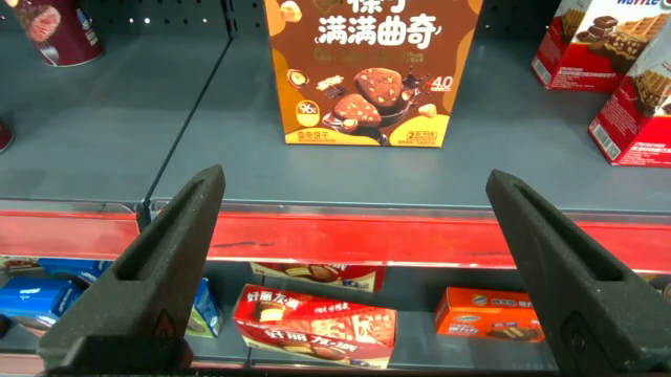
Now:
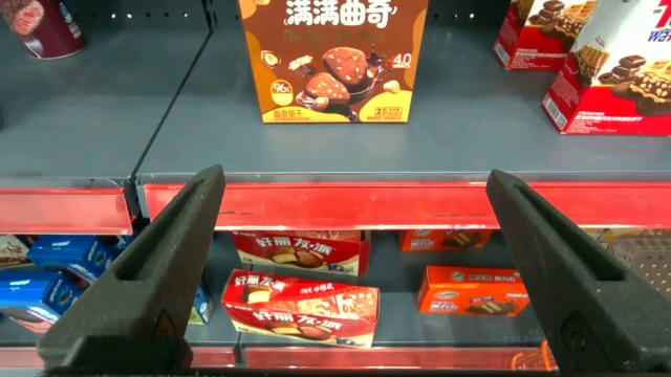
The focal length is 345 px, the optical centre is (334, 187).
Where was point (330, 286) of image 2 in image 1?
[346, 306]
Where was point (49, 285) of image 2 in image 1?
[59, 294]
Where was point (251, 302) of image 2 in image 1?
[263, 320]
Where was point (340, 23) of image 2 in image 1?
[376, 43]
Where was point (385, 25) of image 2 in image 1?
[426, 46]
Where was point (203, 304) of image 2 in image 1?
[214, 317]
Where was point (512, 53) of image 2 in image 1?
[553, 72]
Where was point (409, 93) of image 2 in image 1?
[446, 118]
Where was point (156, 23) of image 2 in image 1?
[175, 29]
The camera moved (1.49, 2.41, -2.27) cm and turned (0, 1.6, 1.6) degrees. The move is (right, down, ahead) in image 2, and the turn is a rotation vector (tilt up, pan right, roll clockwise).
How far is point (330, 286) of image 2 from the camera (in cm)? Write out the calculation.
Match in image 1: (346, 306)
Lens distortion: small
With the camera's turn undone = (346, 306) rotated by (0, -1.6, -1.6) degrees = (340, 306)
Shift in y = 306 - 286 = 20 px
Pixels from centre = 306 - 187 = 119 px
Depth = (focal length * move down - pixels from centre * move ahead) / shift = (345 * 2.41 - 119 * (-2.27)) / 20 = (831.45 - (-270.13)) / 20 = 1101.58 / 20 = 55.1 cm
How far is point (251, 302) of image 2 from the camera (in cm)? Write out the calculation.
Match in image 1: (263, 320)
Lens distortion: small
With the camera's turn undone = (263, 320) rotated by (0, -1.6, -1.6) degrees = (257, 323)
Shift in y = 323 - 302 = 21 px
Pixels from centre = 323 - 187 = 136 px
Depth = (focal length * move down - pixels from centre * move ahead) / shift = (345 * 2.41 - 136 * (-2.27)) / 21 = (831.45 - (-308.72)) / 21 = 1140.17 / 21 = 54.3 cm
